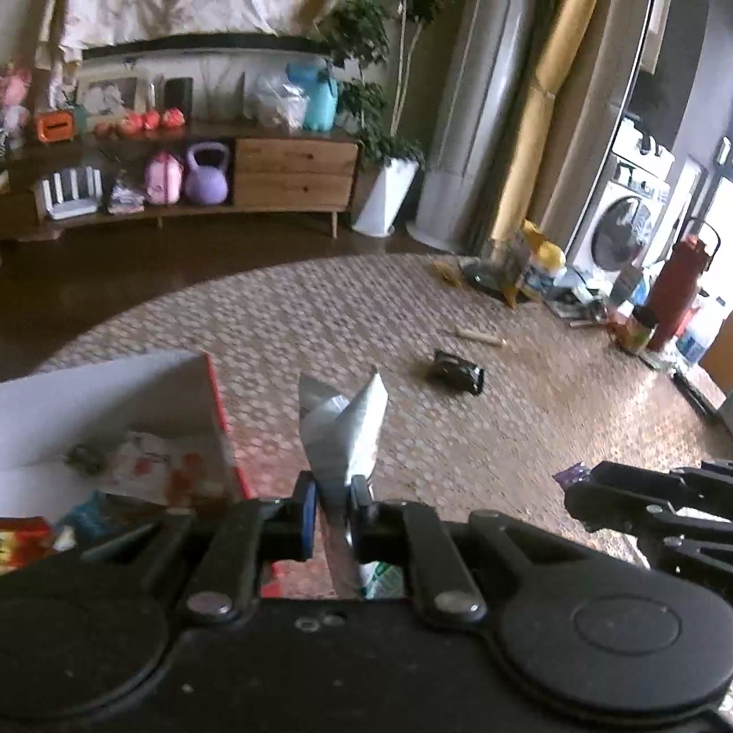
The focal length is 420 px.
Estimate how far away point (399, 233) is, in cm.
195.4
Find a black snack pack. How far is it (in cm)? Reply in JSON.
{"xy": [460, 372], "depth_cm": 51.0}
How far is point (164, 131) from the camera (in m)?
1.34
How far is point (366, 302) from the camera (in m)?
0.62
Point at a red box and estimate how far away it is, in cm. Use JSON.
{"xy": [62, 395], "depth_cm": 31.1}
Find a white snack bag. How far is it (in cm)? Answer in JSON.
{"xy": [344, 435], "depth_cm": 14.2}
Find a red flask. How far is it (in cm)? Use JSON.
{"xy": [674, 294], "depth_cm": 62.6}
